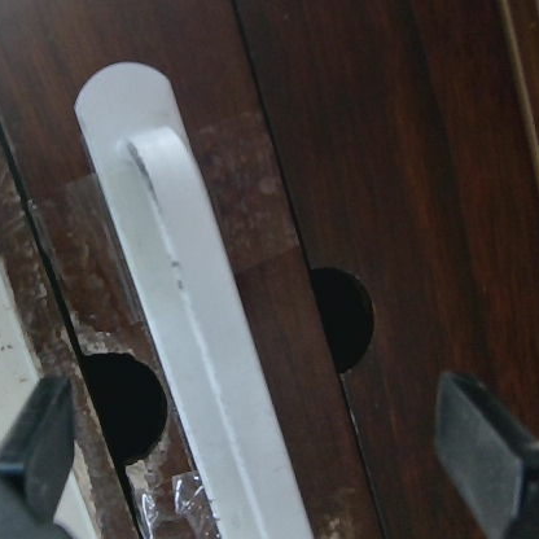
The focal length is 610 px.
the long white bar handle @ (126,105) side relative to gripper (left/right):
Left
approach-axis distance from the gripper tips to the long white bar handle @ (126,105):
3.6 cm
